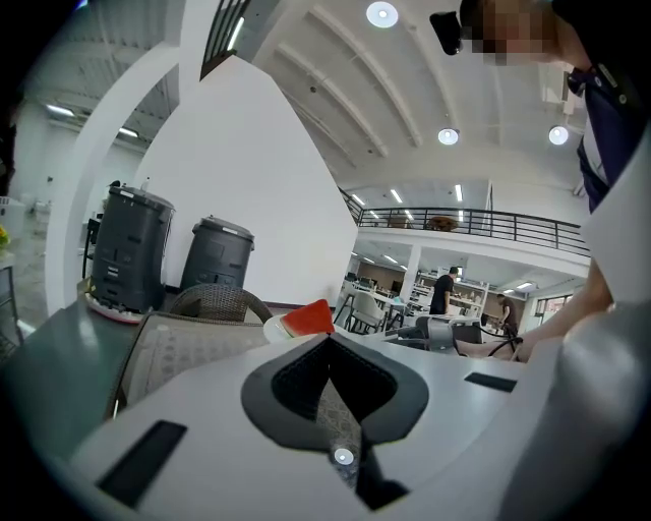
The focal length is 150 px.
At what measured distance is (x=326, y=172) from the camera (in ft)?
8.442

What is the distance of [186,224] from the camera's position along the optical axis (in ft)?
4.565

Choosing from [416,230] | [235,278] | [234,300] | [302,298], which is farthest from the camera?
[416,230]

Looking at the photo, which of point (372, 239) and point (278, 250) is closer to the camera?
point (278, 250)

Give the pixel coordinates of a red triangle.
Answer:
(308, 317)

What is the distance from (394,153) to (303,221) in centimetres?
534.4

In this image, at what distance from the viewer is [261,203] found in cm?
196.5

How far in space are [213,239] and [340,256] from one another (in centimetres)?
251.8

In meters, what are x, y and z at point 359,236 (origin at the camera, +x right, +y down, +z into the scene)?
(1.218, -0.883, 5.652)

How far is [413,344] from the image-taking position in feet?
0.531

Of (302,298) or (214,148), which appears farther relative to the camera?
(302,298)

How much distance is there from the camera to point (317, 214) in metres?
2.650

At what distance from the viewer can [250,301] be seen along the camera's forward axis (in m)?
0.821

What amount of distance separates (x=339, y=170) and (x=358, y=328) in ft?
23.040

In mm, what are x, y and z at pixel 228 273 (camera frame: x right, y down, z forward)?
(-874, 117, 1220)

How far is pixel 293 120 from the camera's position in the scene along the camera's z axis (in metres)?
1.916

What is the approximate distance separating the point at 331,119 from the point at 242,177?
4.928 metres

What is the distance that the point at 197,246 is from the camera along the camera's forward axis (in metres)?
1.038
